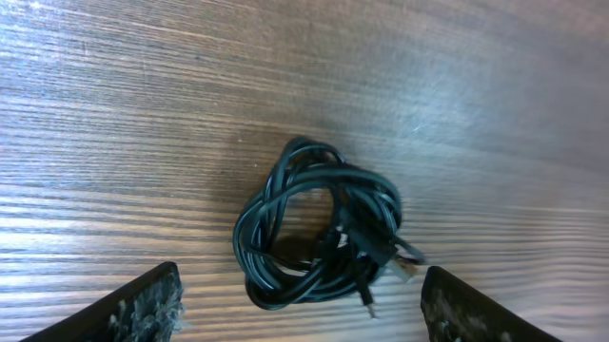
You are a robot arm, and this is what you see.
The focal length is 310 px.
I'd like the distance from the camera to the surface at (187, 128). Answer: 5.5 in
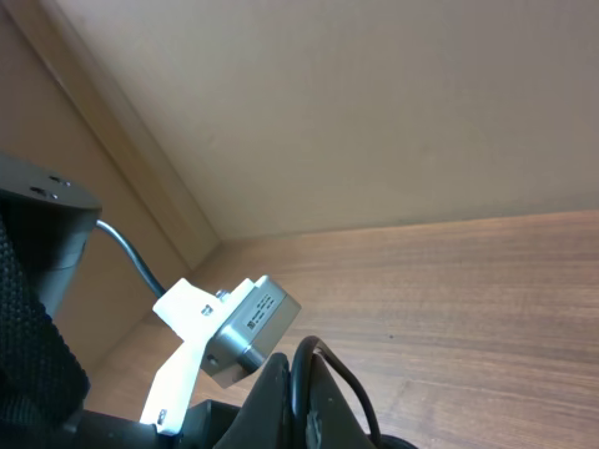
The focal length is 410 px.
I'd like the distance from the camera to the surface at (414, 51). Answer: 19.9 in
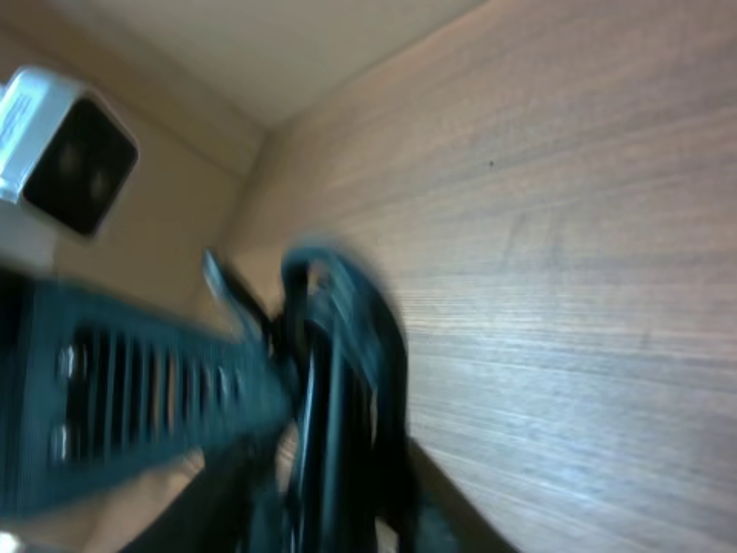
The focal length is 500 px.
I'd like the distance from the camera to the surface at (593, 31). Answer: 16.1 in
